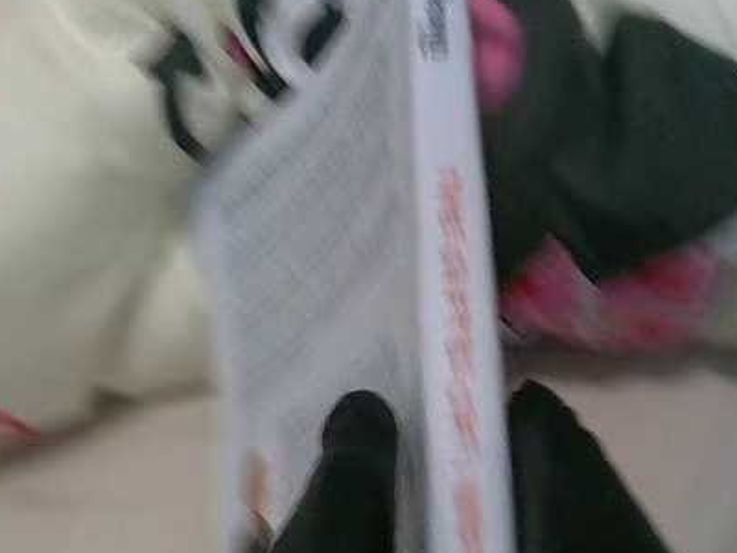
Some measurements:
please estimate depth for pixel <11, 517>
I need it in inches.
I'd say 11.8 inches.

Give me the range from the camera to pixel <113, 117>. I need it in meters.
About 0.236 meters from the camera.

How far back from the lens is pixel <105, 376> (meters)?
Approximately 0.261 meters.

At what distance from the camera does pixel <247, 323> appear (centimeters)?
Somewhere near 20.9 centimeters.

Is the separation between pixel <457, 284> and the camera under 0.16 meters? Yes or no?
yes

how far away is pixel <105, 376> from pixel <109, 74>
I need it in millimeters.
About 101 millimeters apart.

